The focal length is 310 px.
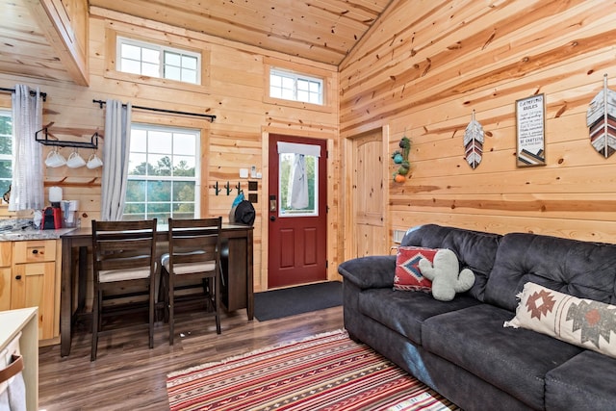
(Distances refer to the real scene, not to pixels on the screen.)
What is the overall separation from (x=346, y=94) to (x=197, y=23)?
2.09 meters

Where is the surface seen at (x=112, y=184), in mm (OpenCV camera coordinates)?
(-1976, -214, 3139)

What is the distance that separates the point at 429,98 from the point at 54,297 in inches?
151

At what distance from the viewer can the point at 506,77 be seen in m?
2.51

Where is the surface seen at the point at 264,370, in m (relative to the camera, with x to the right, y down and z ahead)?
(-0.30, 1.14, 2.15)

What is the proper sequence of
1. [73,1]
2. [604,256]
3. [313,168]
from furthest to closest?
[313,168] → [73,1] → [604,256]

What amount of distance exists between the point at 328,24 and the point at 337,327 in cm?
357

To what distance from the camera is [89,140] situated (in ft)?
10.4

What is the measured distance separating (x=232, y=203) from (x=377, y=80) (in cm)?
235

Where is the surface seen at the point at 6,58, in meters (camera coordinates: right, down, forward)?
(-2.52, -1.23, 2.60)

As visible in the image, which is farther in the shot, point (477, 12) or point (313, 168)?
point (313, 168)

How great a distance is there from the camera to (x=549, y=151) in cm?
227

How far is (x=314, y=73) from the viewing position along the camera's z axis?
4.47 meters

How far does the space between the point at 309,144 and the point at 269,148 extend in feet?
1.95

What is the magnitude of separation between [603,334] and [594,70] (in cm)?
166

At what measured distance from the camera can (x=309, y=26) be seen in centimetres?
391

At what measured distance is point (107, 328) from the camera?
2.82 m

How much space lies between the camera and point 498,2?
101 inches

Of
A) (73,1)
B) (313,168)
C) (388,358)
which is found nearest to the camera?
(388,358)

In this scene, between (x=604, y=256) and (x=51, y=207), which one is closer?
(x=604, y=256)

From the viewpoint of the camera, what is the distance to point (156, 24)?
3.48 m

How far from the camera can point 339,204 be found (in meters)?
4.55

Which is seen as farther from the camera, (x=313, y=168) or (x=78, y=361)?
(x=313, y=168)
